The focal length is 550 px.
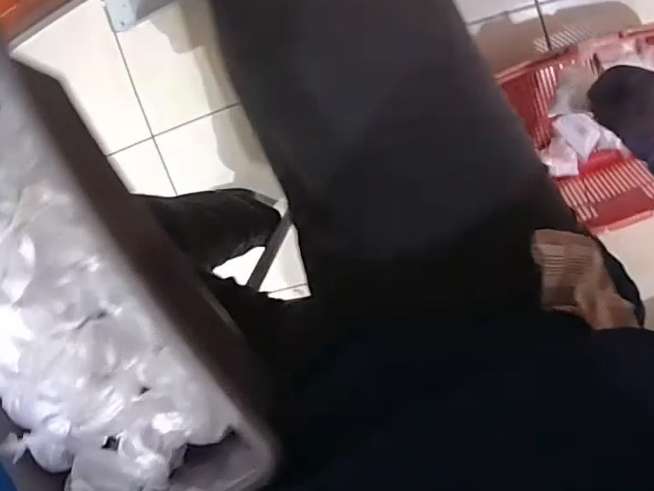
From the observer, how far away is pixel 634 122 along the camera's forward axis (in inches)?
19.83

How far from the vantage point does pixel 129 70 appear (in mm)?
996

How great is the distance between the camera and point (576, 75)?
0.596 meters

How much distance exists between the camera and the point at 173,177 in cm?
107.6

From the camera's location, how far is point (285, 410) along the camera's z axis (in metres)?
0.470

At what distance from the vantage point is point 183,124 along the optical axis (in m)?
1.016
